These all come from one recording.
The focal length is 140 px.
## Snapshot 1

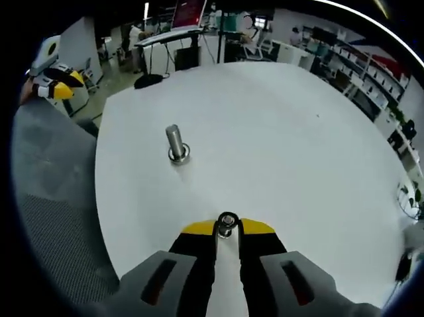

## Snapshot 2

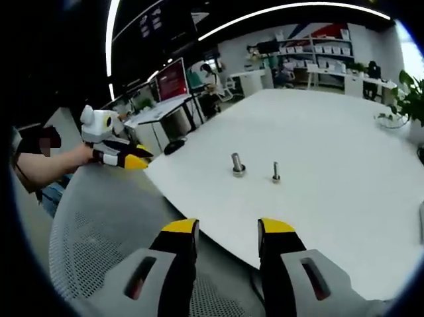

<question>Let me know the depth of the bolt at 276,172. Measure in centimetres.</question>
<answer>It's roughly 31.6 cm from the lens.</answer>
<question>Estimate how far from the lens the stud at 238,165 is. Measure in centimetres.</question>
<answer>Close to 36.6 cm.</answer>
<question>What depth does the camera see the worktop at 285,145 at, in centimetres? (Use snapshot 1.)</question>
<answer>The camera is 26.1 cm from the worktop at 285,145.</answer>
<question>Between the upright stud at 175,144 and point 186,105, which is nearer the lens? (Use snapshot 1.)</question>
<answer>the upright stud at 175,144</answer>
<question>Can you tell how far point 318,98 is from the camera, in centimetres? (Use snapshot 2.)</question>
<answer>The camera is 70.9 cm from point 318,98.</answer>
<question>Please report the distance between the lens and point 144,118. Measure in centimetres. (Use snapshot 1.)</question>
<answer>Somewhere near 28.8 cm.</answer>
